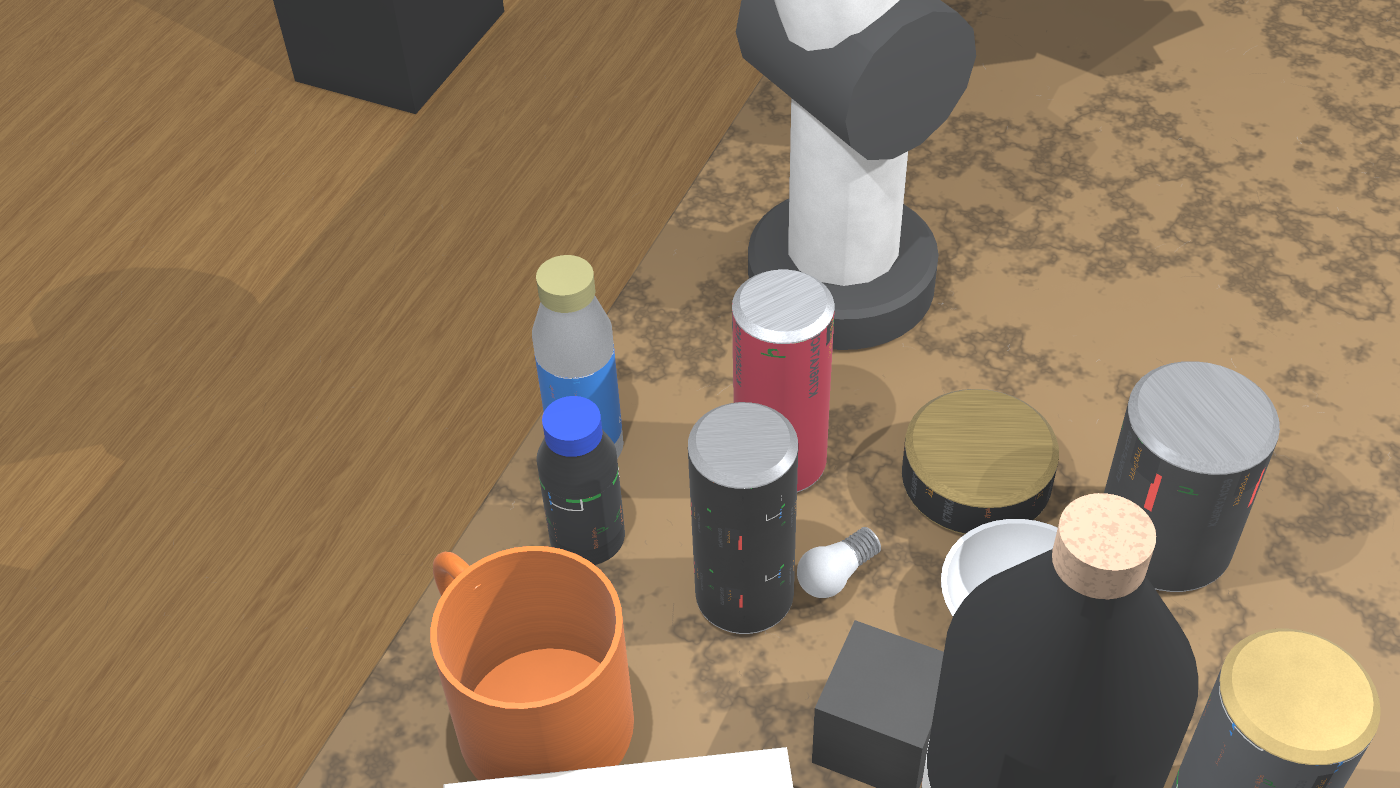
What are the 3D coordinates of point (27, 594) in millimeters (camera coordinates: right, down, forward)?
(-690, 206, 1622)

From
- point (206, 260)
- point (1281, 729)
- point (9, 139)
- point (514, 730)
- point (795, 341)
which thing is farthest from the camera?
point (9, 139)

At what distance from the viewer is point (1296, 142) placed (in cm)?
109.0

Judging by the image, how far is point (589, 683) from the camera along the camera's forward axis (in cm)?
71.7

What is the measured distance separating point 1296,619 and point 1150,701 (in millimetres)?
356

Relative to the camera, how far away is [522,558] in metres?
0.771

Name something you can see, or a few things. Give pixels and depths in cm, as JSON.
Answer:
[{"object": "mug", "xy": [532, 654], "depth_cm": 83.1}]

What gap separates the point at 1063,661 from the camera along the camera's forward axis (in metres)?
0.514

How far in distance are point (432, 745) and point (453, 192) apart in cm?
129.9

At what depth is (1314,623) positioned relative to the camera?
0.835m

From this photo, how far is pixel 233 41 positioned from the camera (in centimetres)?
223.8

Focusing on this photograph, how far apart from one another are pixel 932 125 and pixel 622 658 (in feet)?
1.129

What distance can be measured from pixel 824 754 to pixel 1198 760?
17.6 centimetres

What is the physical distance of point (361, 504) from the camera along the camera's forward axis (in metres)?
1.687

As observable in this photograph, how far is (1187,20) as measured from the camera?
1.186 metres

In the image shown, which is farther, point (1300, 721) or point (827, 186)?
point (827, 186)

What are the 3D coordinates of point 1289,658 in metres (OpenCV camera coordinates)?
(0.254, 0.114, 0.682)

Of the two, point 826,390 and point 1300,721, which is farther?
point 826,390
